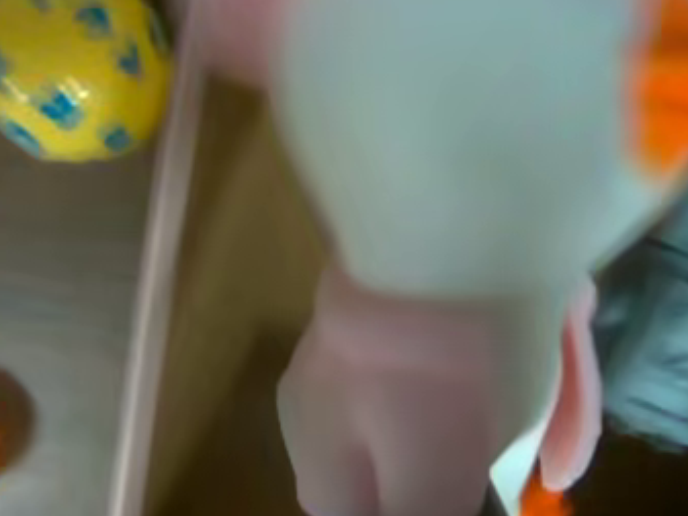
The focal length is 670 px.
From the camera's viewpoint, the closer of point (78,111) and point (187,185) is point (187,185).
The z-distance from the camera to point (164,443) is 194 millimetres.
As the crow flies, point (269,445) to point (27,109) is 147 millimetres.
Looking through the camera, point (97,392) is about 292 millimetres away.
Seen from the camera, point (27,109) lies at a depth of 216 millimetres.
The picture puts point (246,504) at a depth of 237 millimetres.
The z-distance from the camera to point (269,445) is 263 millimetres.
